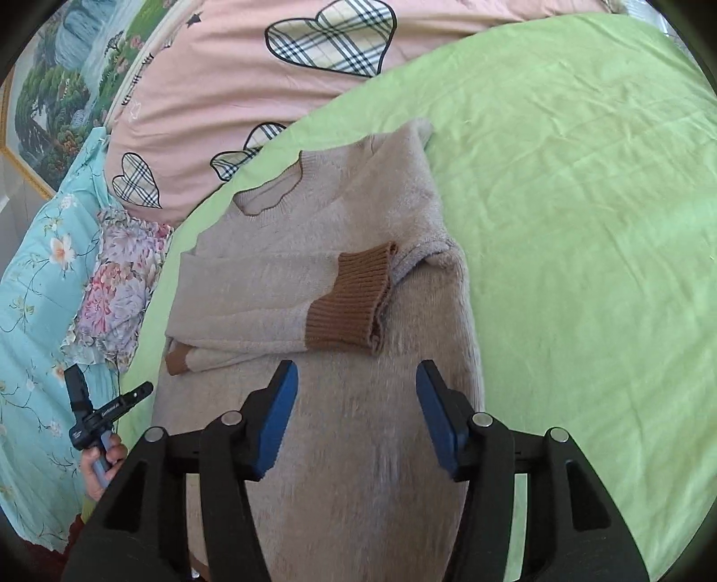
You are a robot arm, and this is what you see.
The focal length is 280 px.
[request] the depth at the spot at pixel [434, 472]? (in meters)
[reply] 0.11
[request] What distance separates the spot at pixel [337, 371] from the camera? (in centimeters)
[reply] 20
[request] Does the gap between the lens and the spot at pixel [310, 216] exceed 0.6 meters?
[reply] no
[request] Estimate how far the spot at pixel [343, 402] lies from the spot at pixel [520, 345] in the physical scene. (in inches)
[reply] 5
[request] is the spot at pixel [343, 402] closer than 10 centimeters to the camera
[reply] no
